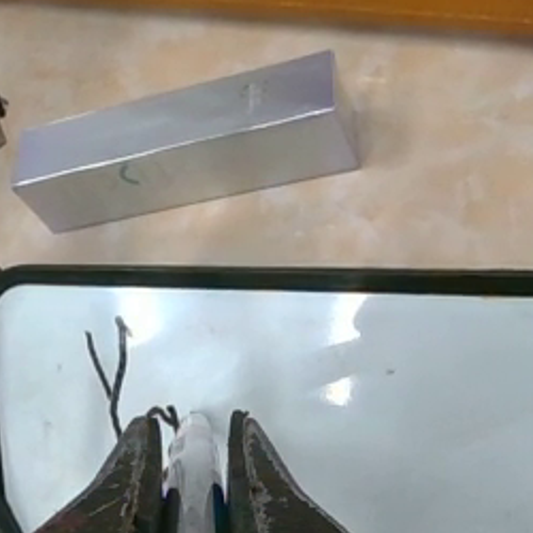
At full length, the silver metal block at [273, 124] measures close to 6.7 inches.
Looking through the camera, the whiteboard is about 7.3 inches away.
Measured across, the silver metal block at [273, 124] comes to 2.1 inches.
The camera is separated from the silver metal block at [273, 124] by 14.7 inches.
